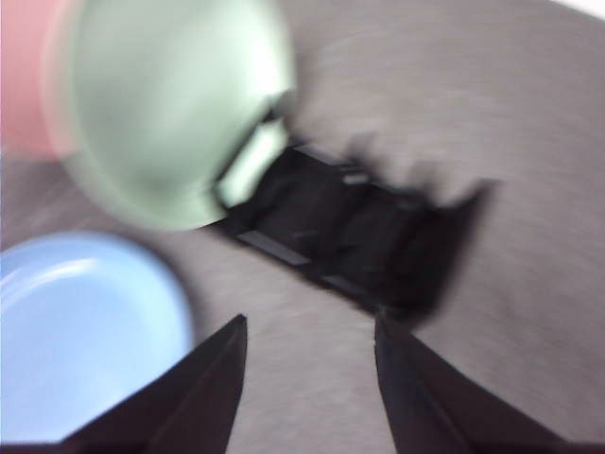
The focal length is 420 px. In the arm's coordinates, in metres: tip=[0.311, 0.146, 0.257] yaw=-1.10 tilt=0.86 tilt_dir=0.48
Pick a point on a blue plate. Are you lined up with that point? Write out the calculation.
Blue plate: pixel (95, 319)
Where the gripper would land if lowered vertically: (308, 407)
Offset right in the image ≈ -0.170 m
Offset up in the image ≈ 0.062 m
Image right, in the arm's axes = (cos(yaw), sin(yaw)) = (cos(-1.10), sin(-1.10)) = (0.454, -0.891)
Image up, in the arm's axes = (-sin(yaw), cos(yaw)) = (0.891, 0.454)
Move = offset right × image right + offset up × image up = -0.170 × (0.454, -0.891) + 0.062 × (0.891, 0.454) = (-0.022, 0.180) m
Goal = tip + move = (0.311, 0.146) + (-0.022, 0.180) = (0.289, 0.326) m
Length of the move = √((-0.022)² + 0.180²) = 0.181 m
Lined up (within 0.02 m)? 0.181 ≥ 0.02, so no
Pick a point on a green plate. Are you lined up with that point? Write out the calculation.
Green plate: pixel (168, 79)
Where the gripper would land if lowered vertically: (308, 407)
Offset right in the image ≈ -0.111 m
Offset up in the image ≈ 0.221 m
Image right, in the arm's axes = (cos(yaw), sin(yaw)) = (cos(-1.10), sin(-1.10)) = (0.454, -0.891)
Image up, in the arm's axes = (-sin(yaw), cos(yaw)) = (0.891, 0.454)
Move = offset right × image right + offset up × image up = -0.111 × (0.454, -0.891) + 0.221 × (0.891, 0.454) = (0.147, 0.199) m
Goal = tip + move = (0.311, 0.146) + (0.147, 0.199) = (0.458, 0.345) m
Length of the move = √(0.147² + 0.199²) = 0.247 m
Lined up (within 0.02 m)? 0.247 ≥ 0.02, so no
